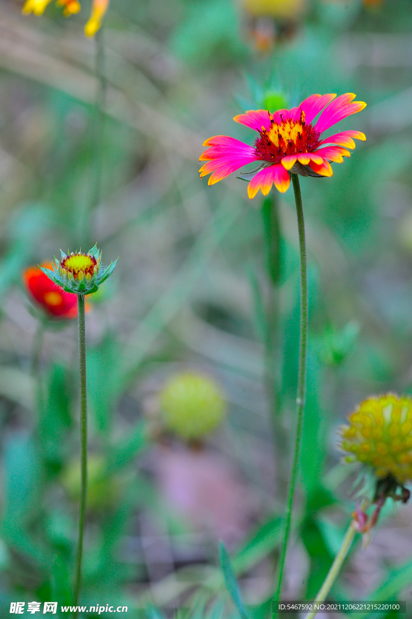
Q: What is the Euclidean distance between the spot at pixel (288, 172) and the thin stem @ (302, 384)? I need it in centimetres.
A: 6.8 centimetres
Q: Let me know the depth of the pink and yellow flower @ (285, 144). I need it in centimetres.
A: 26.6 centimetres
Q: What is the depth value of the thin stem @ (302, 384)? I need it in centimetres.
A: 25.9 centimetres
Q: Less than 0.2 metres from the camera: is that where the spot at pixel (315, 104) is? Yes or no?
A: no
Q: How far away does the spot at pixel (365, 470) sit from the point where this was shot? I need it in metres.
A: 0.271 metres
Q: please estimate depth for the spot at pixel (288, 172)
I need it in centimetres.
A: 24.6 centimetres
